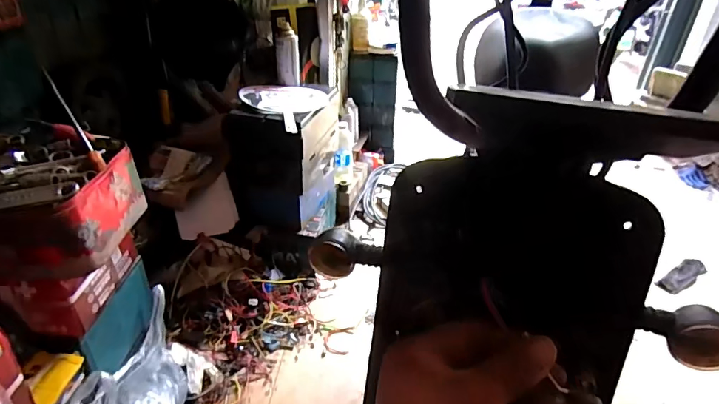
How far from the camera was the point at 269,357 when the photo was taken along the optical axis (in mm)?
1108

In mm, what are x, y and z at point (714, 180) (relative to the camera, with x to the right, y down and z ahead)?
(1522, -90, 1905)

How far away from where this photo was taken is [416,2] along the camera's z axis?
30.5 centimetres

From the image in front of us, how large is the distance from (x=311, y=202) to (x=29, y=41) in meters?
0.78

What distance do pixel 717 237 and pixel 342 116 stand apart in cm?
144.0

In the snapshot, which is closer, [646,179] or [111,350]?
[111,350]

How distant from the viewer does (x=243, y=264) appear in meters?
1.25

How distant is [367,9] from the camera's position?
1.85 m

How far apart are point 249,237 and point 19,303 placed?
2.015 feet

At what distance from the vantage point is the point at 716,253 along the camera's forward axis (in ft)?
4.96

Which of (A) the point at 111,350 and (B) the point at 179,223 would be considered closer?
(A) the point at 111,350

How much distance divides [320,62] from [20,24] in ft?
2.56

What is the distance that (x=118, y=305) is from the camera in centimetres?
86.1

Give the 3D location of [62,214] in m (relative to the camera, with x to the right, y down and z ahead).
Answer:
(-0.418, 0.017, 0.626)

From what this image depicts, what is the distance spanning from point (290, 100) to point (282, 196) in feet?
0.87

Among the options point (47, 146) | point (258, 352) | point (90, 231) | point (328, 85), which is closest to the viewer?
point (90, 231)

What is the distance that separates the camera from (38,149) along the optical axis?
776 mm

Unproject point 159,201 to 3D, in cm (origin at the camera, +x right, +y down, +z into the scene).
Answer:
(-51.4, -0.1, 114.4)

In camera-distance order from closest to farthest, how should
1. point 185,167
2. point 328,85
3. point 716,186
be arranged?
1. point 185,167
2. point 328,85
3. point 716,186

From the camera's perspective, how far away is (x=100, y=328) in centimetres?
80.6

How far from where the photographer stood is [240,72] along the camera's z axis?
161.6 cm

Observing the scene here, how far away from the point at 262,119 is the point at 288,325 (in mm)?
544

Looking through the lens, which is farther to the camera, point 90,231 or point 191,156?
point 191,156
